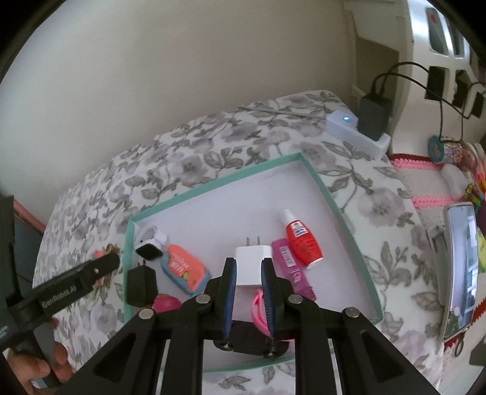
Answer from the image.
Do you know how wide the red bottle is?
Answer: 1.0 inches
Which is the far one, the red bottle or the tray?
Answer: That's the tray.
